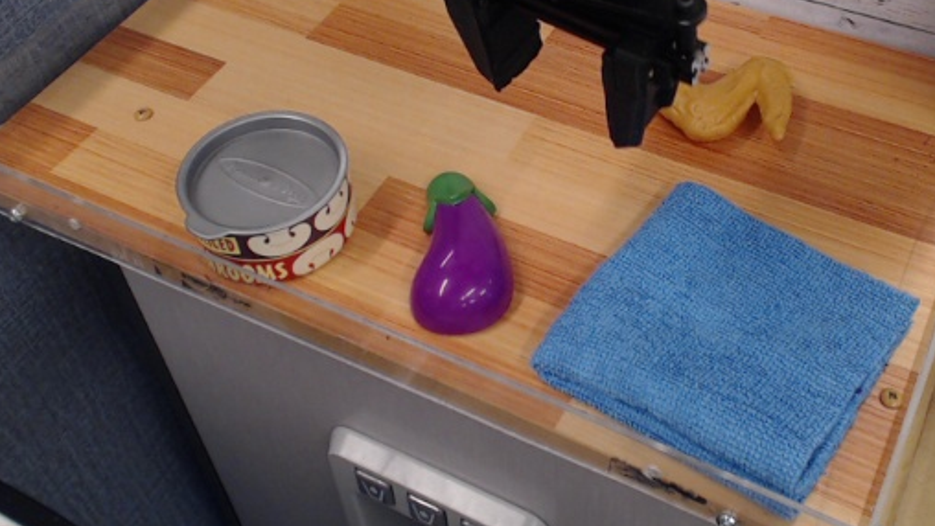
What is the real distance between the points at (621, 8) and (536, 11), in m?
0.044
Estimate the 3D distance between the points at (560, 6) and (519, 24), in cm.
4.2
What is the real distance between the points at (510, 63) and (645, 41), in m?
0.077
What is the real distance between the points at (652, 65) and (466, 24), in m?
0.072
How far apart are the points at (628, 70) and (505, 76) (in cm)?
7.4
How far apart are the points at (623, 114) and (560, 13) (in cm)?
3.8
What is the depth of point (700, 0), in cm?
31.9
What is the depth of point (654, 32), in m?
0.329
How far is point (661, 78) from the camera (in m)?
0.344
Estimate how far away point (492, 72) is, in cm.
39.1
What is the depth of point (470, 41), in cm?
38.2
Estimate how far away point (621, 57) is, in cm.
33.2
